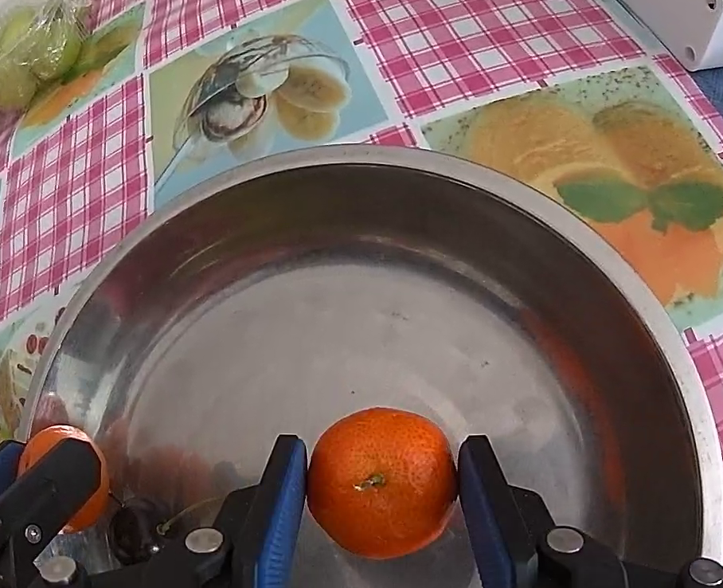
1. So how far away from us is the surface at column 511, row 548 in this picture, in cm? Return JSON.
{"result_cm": 7.3}
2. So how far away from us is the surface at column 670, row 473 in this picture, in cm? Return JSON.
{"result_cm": 10.3}
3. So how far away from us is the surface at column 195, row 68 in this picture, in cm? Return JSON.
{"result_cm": 24.2}
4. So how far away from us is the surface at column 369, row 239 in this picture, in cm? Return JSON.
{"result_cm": 16.7}
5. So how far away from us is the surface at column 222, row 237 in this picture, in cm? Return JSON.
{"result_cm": 17.1}
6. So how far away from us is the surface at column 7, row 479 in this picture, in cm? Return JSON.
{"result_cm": 12.8}
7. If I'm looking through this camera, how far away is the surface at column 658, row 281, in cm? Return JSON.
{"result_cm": 14.5}
